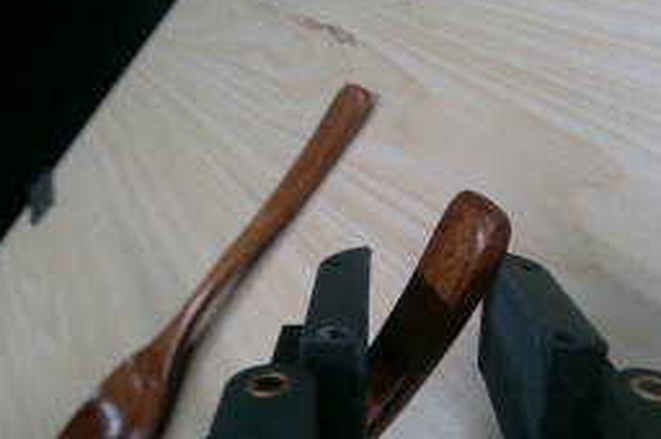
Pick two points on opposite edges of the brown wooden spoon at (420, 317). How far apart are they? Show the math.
Physical size ≈ 1.0 cm
Opposite edges: (398, 305), (455, 337)
Size in the image = √((455 − 398)² + (337 − 305)²) = 65 px
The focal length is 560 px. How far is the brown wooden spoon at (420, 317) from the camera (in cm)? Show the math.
Distance from the camera = focal length × physical size ÷ size in the image = 560 × 1.0 ÷ 65 = 8.6 cm
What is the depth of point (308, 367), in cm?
7.2
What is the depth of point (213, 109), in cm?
27.3
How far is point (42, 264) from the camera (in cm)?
32.1
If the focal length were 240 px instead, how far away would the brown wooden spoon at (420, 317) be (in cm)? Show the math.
Distance from the camera = focal length × physical size ÷ size in the image = 240 × 1.0 ÷ 65 = 3.7 cm
